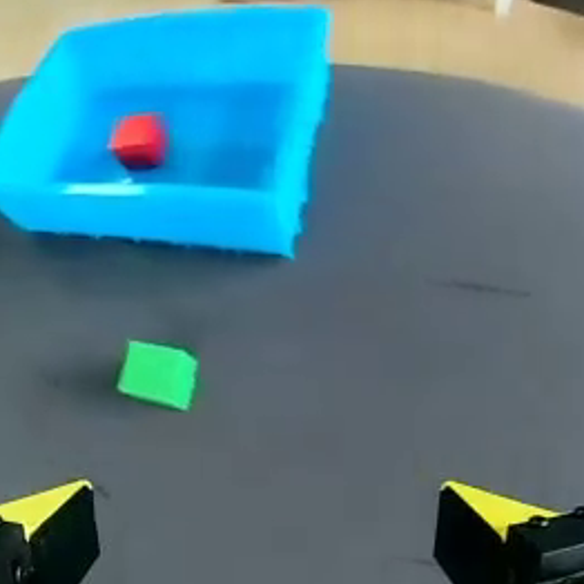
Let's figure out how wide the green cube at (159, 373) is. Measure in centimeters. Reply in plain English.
From the image, the width of the green cube at (159, 373) is estimated at 4.1 cm.
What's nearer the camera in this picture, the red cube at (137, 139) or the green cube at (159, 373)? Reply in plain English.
Looking at the red cube at (137, 139) and the green cube at (159, 373), what sits nearer the lens is the green cube.
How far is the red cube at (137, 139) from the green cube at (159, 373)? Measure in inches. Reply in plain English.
The red cube at (137, 139) and the green cube at (159, 373) sit about 6.7 in from each other.
